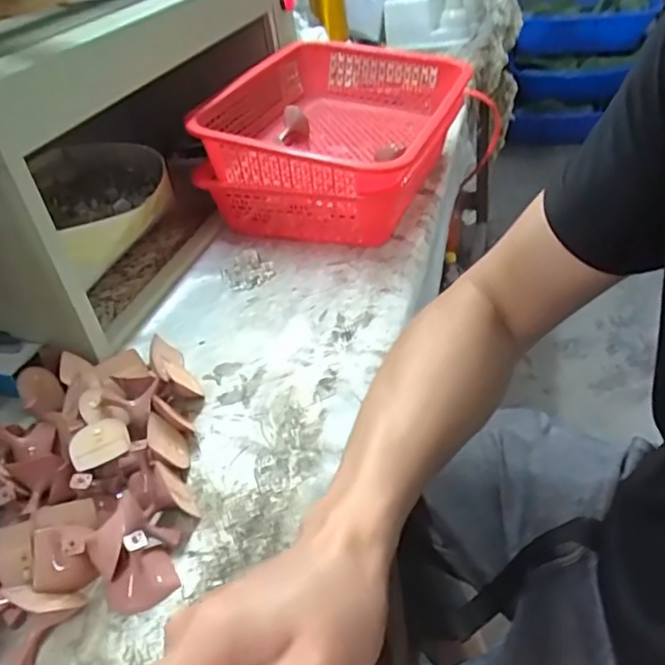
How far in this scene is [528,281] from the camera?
0.400 meters

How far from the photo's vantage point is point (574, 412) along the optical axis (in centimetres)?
130.7

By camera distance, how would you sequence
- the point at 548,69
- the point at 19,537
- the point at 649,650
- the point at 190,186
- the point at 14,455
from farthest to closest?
1. the point at 548,69
2. the point at 190,186
3. the point at 14,455
4. the point at 19,537
5. the point at 649,650

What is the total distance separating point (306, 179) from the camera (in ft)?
2.281

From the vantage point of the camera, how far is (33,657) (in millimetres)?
387

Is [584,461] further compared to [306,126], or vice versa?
[306,126]

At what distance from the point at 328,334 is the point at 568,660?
344 millimetres

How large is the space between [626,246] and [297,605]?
0.885 ft

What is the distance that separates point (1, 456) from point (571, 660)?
0.470m

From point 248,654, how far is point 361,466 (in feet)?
0.396

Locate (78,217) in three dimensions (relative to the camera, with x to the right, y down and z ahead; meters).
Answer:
(-0.302, -0.136, 0.717)

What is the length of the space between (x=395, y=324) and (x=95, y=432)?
1.015ft

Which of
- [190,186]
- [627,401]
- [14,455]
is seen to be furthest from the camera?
[627,401]

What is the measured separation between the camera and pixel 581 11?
2.384m

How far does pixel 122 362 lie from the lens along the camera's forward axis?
1.841 feet

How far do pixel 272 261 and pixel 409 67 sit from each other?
429 millimetres

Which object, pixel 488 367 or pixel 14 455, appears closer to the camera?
pixel 488 367

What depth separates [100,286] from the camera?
0.681 metres

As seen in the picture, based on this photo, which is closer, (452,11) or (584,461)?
(584,461)

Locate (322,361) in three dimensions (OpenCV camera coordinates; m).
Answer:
(-0.010, 0.028, 0.584)

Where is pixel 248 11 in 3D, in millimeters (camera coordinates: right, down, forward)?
(-137, -524, 986)

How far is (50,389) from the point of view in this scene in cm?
55.0

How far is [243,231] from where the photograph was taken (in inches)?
31.43
